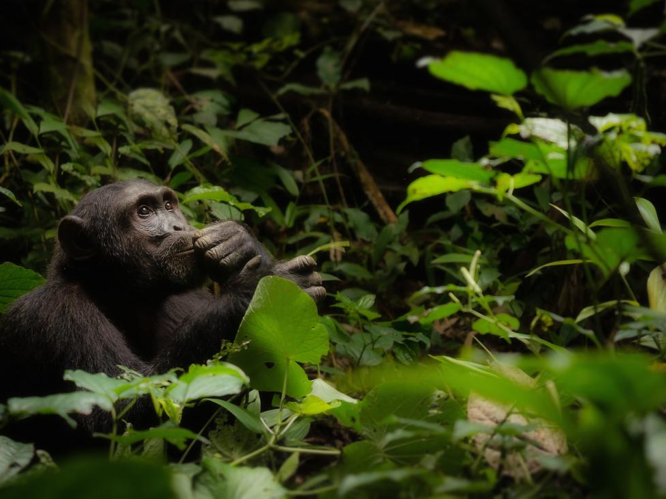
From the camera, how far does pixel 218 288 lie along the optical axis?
492 centimetres

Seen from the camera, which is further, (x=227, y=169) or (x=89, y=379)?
(x=227, y=169)

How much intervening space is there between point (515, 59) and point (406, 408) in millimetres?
1281

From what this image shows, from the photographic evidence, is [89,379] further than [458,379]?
Yes

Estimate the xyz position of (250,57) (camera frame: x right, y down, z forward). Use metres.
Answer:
(-0.91, -2.13, 7.53)

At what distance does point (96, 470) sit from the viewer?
140cm

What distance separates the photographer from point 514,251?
586 centimetres

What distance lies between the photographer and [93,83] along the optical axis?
20.9ft

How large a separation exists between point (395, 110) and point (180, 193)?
300cm

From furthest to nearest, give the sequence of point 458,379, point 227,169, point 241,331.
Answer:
point 227,169 → point 241,331 → point 458,379

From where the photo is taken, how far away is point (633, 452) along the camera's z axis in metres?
1.51

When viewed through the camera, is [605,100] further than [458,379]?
Yes

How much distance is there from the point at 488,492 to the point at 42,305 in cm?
246

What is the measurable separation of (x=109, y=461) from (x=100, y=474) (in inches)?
2.3

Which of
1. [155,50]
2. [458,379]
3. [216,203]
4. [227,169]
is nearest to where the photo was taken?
[458,379]

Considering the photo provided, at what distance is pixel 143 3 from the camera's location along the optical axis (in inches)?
289

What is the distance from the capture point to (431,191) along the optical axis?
2.31 meters

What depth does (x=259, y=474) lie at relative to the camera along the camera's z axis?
2127 millimetres

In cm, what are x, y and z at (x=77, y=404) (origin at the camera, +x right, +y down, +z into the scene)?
(-74, 45, 197)

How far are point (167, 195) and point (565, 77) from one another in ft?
9.75

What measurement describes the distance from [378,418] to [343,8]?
626cm

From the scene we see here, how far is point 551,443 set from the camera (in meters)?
2.38

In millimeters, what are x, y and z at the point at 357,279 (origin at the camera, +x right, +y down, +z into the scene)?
(203, 246, 5666)
